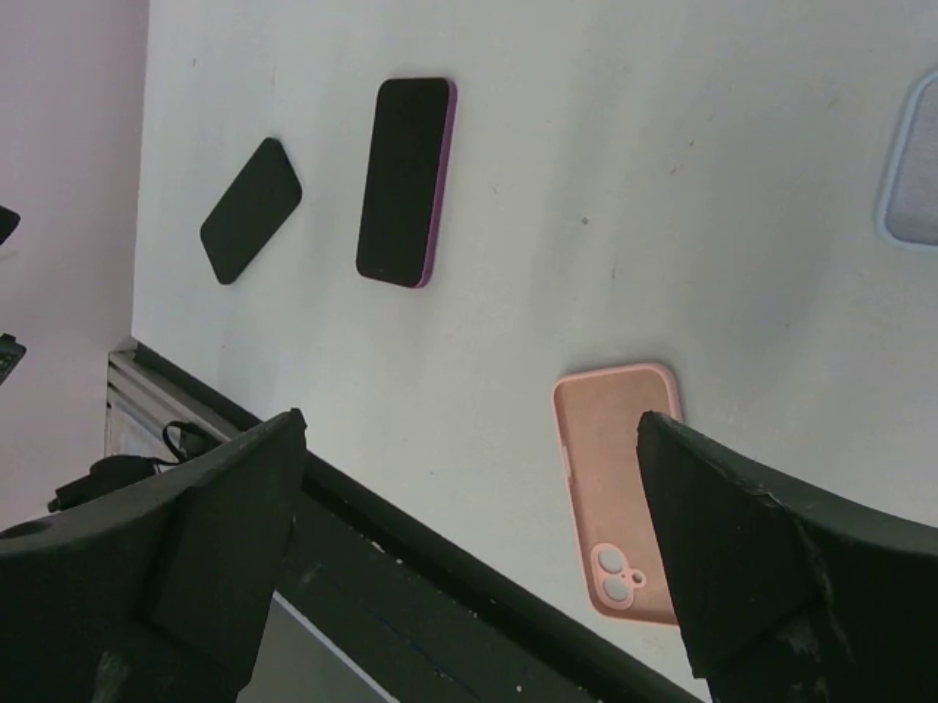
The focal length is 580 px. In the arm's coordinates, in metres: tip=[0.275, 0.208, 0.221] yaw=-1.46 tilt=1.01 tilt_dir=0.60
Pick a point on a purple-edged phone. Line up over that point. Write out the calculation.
Purple-edged phone: at (406, 182)
Spot straight below the gripper: (700, 372)
Offset right in the picture ≈ -0.202 m
Offset up in the picture ≈ 0.131 m
Picture right, in the arm's axes = (cos(yaw), sin(yaw)) = (cos(-1.46), sin(-1.46)) = (0.111, -0.994)
Picture up, in the arm's axes = (-sin(yaw), cos(yaw)) = (0.994, 0.111)
Move = offset right * picture right + offset up * picture up = -0.202 * (0.111, -0.994) + 0.131 * (0.994, 0.111) = (0.108, 0.215) m
New position = tip + move = (0.275, 0.208) + (0.108, 0.215) = (0.383, 0.423) m
Distance to move = sqrt(0.108^2 + 0.215^2) = 0.241 m
Lined up before the move (within 0.02 m)? 0.241 >= 0.02, so no
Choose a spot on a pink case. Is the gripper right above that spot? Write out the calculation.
Pink case: at (620, 491)
Spot straight below the gripper: (700, 372)
Offset right in the picture ≈ -0.045 m
Offset up in the picture ≈ -0.073 m
Picture right, in the arm's axes = (cos(yaw), sin(yaw)) = (cos(-1.46), sin(-1.46)) = (0.111, -0.994)
Picture up, in the arm's axes = (-sin(yaw), cos(yaw)) = (0.994, 0.111)
Move = offset right * picture right + offset up * picture up = -0.045 * (0.111, -0.994) + (-0.073) * (0.994, 0.111) = (-0.078, 0.037) m
New position = tip + move = (0.275, 0.208) + (-0.078, 0.037) = (0.197, 0.245) m
Distance to move = sqrt((-0.078)^2 + 0.037^2) = 0.086 m
Lined up (within 0.02 m)? 0.086 >= 0.02, so no
